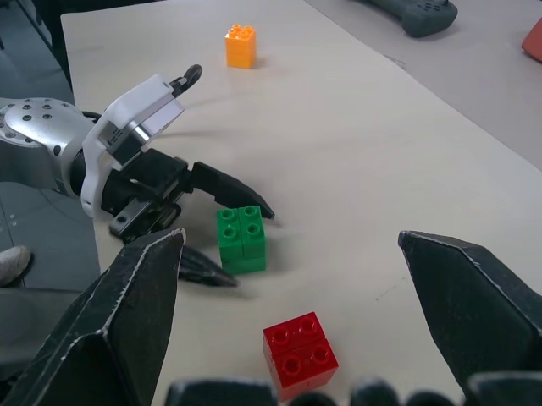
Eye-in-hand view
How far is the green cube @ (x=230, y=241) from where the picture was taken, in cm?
about 22 cm

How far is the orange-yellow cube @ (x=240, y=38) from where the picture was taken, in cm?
about 40 cm

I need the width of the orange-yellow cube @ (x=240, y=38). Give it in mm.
about 39 mm

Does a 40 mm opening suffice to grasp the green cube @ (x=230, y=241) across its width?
yes

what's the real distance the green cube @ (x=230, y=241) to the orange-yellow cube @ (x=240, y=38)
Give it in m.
about 0.29 m

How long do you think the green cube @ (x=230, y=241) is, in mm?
about 35 mm

